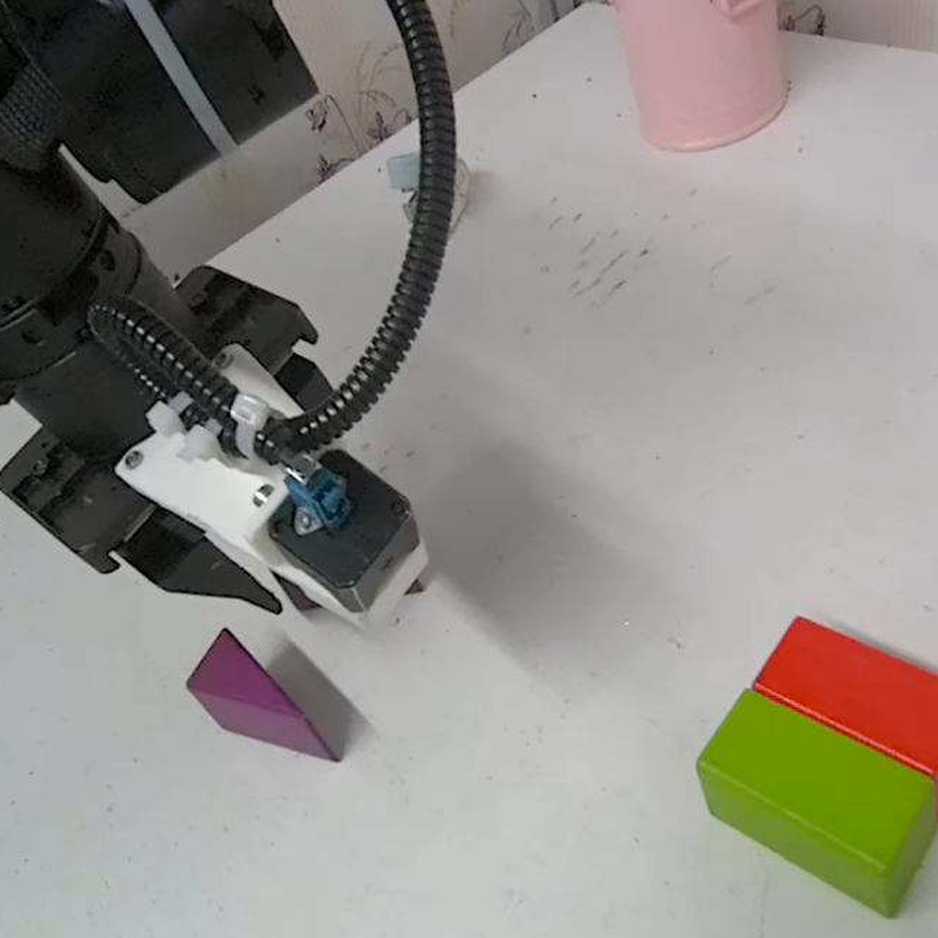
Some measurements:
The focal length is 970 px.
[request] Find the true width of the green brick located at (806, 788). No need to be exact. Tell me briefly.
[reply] 4 centimetres, roughly.
